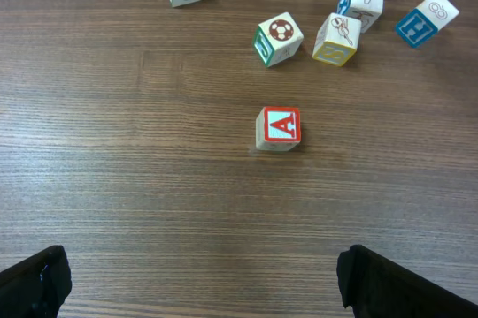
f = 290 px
Q: Give me the in-plane correction for aiming the gripper at the yellow-sided cube @ (336, 40).
[A] right 4.4 inches, up 2.2 inches
[B] right 4.4 inches, down 2.2 inches
[C] left 4.4 inches, up 2.2 inches
[D] left 4.4 inches, down 2.2 inches
A: [A] right 4.4 inches, up 2.2 inches
Q: distance left right from fingers to the ball cube @ (279, 40)?
[A] left 2.4 inches
[B] right 2.4 inches
A: [B] right 2.4 inches
Q: Say whether I should move up or down, in my camera's view, to point at the ball cube @ (279, 40).
[A] up
[B] down
A: [A] up
Q: How deep is the yellow-sided cube @ (336, 40) relative to the fingertips, in the gripper's pointing direction?
[A] 4.3 inches
[B] 7.8 inches
A: [B] 7.8 inches
Q: Depth estimate for the ball cube @ (279, 40), please.
[A] 14.0 inches
[B] 6.6 inches
[C] 9.6 inches
[D] 20.5 inches
A: [C] 9.6 inches
